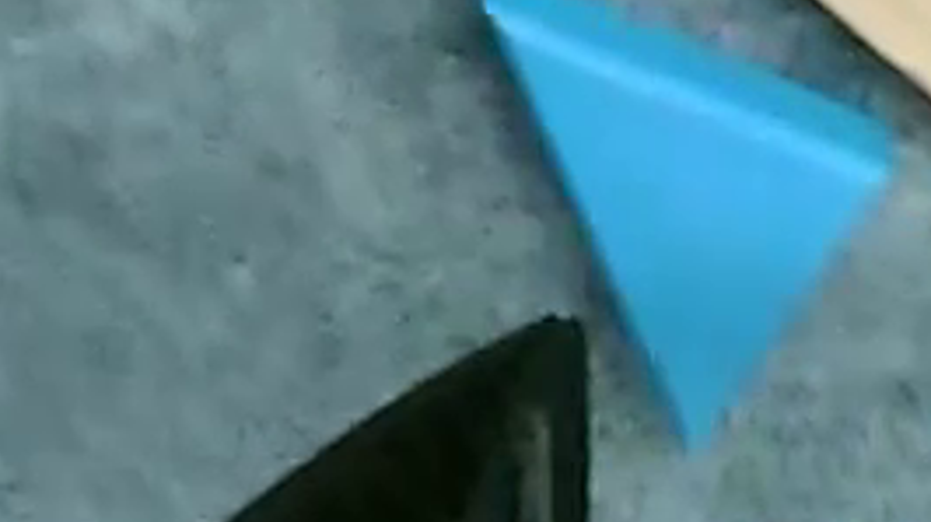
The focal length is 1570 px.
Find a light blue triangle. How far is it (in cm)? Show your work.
Location: (694, 155)
Edges: (576, 209), (824, 95)
Span in pixels = √((824 − 576)² + (209 − 95)²) = 273 px
Actual span ≈ 2.1 cm
Depth = focal length × actual span / span in pixels = 1570 × 2.1 / 273 = 12.1 cm
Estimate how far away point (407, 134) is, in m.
0.130
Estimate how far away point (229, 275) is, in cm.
13.9
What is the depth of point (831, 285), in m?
0.136
